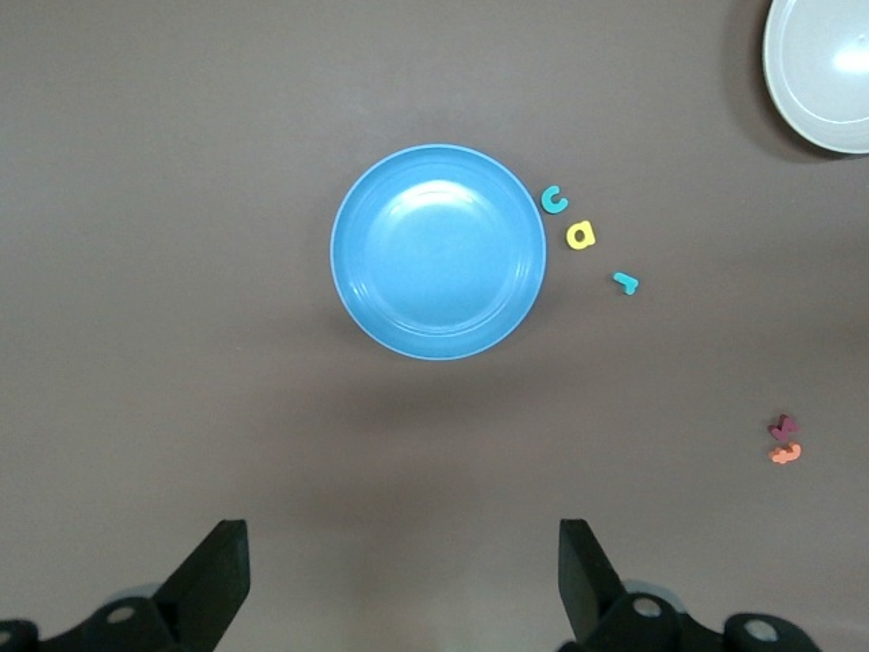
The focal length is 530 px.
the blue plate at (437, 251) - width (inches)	8
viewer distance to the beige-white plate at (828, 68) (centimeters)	48
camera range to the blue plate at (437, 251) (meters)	0.50
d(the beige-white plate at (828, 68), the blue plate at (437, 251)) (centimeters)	39
